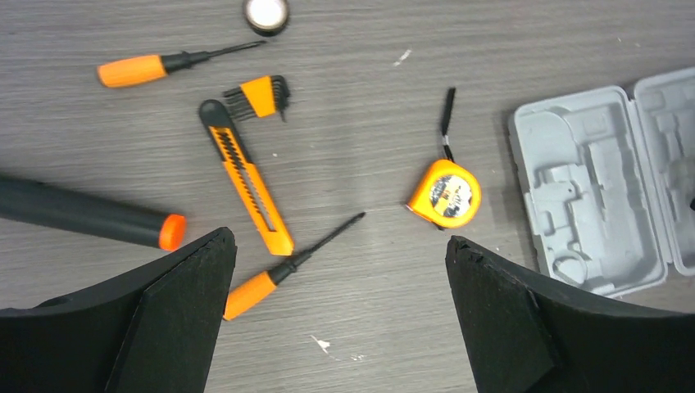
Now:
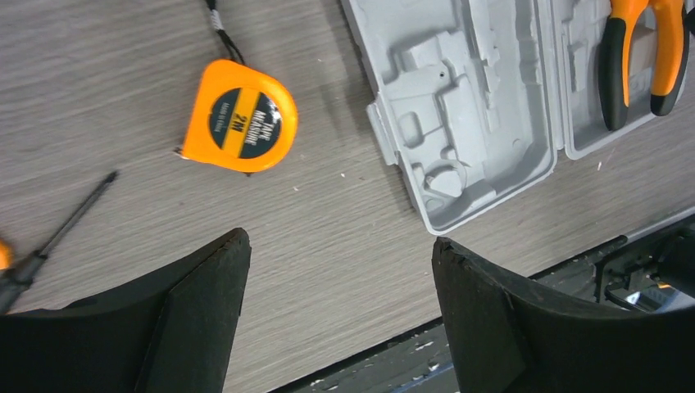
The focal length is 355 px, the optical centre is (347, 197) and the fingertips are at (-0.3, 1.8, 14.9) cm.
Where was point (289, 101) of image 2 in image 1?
[478, 188]
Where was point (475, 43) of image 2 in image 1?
[594, 174]
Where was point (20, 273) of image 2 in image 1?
[296, 260]
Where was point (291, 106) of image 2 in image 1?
[478, 191]
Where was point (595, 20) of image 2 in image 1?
[686, 174]
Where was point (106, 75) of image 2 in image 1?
[378, 159]
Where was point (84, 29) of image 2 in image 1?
[376, 136]
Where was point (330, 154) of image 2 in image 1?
[491, 232]
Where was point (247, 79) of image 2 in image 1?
[457, 171]
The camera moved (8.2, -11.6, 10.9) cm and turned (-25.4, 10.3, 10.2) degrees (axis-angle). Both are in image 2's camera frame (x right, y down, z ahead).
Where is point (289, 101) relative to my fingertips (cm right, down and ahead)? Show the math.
In image 1: (478, 188)
Lens distortion: small
With the camera's turn undone = (478, 188) rotated by (25.4, -10.3, -10.2) degrees = (402, 2)
Parallax in x = 402 - 289 = 113 px
Pixels from centre = 402 - 347 = 55 px
Depth = (focal length · move right - pixels from centre · move ahead) / parallax = (355 · 8.2 - 55 · 10.9) / 113 = (2911 - 599.5) / 113 = 2311.5 / 113 = 20.5 cm
Right of the camera = (x - centre x) · depth / focal length = (289 - 347) · 20.5 / 355 = -3.3 cm
Down from the camera = (y - centre y) · depth / focal length = (101 - 197) · 20.5 / 355 = -5.5 cm
From the fingertips = (right, down, depth) - fingertips = (-3.3, -5.5, 20.5) - (-0.3, 1.8, 14.9) = (-3.0, -7.3, 5.6) cm
Between the fingers? no
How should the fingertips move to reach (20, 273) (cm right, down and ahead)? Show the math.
In image 1: (296, 260)
Lens distortion: small
With the camera's turn undone = (296, 260) rotated by (25.4, -10.3, -10.2) degrees = (225, 114)
Parallax in x = 225 - 20 = 205 px
Pixels from centre = 225 - 347 = -122 px
Depth = (focal length · move right - pixels from centre · move ahead) / parallax = (355 · 8.2 - (-122) · 10.9) / 205 = (2911 - (-1329.8)) / 205 = 4240.8 / 205 = 20.7 cm
Right of the camera ≈ -19.3 cm
Down from the camera ≈ 4.5 cm
From the fingertips = (right, down, depth) - fingertips = (-19.3, 4.5, 20.7) - (-0.3, 1.8, 14.9) = (-19.0, 2.7, 5.8) cm
Between the fingers? no
